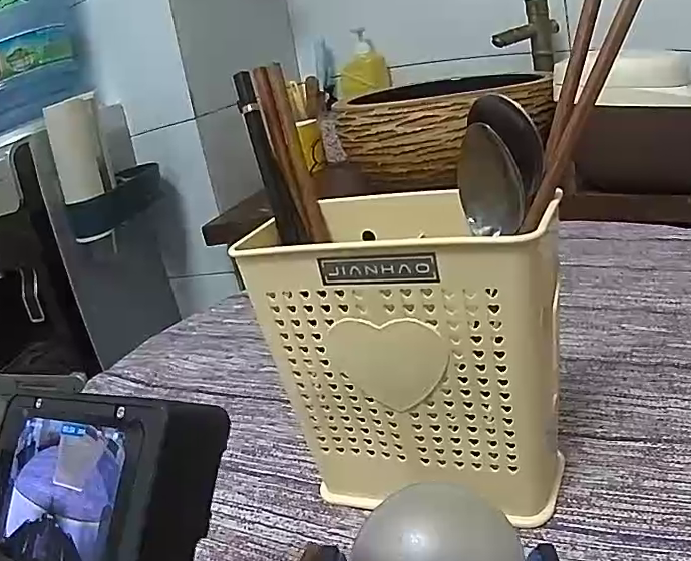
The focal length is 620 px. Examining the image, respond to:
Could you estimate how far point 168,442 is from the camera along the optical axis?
0.15 m

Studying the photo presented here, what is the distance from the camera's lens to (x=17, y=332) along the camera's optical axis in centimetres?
106.2

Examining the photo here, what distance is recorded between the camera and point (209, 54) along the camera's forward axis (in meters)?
1.07

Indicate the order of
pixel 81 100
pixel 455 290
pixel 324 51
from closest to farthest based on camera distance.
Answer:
pixel 455 290 → pixel 81 100 → pixel 324 51

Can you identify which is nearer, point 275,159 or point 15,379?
point 275,159

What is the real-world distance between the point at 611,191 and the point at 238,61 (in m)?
0.75

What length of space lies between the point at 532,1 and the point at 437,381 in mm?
1005

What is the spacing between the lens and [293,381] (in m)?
0.30

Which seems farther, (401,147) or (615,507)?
(401,147)

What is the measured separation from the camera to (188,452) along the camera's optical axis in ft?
0.52

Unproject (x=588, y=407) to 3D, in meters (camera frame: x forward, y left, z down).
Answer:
(0.356, -0.150, 0.076)

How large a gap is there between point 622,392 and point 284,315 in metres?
0.23

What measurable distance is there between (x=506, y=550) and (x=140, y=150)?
3.694 ft

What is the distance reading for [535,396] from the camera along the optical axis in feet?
0.82

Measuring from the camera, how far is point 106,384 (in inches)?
21.38

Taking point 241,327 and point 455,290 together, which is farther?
point 241,327

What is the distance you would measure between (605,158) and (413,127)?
27.3 cm

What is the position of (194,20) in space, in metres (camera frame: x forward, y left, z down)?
(1.026, 0.281, -0.477)

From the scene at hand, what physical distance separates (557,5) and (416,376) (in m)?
1.09

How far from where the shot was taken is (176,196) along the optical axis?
3.694 ft

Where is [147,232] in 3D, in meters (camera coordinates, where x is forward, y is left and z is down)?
(1.153, 0.381, -0.102)

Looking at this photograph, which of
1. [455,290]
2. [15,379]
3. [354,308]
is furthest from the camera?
[15,379]

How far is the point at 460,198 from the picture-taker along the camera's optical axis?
0.29m
